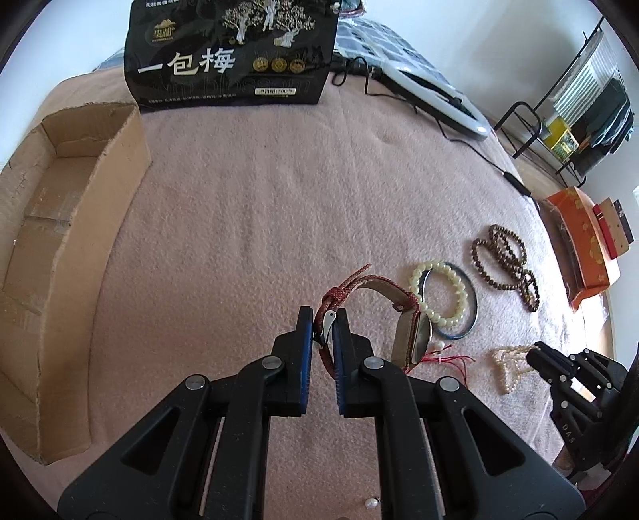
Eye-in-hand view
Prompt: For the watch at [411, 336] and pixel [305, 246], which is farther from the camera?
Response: pixel [305, 246]

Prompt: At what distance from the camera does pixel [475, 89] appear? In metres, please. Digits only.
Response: 1.281

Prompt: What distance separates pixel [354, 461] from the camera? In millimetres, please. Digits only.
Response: 119

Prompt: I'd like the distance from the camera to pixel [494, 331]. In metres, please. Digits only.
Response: 0.190

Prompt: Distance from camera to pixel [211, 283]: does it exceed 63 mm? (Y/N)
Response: Y

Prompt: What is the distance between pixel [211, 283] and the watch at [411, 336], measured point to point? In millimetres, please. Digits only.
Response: 124

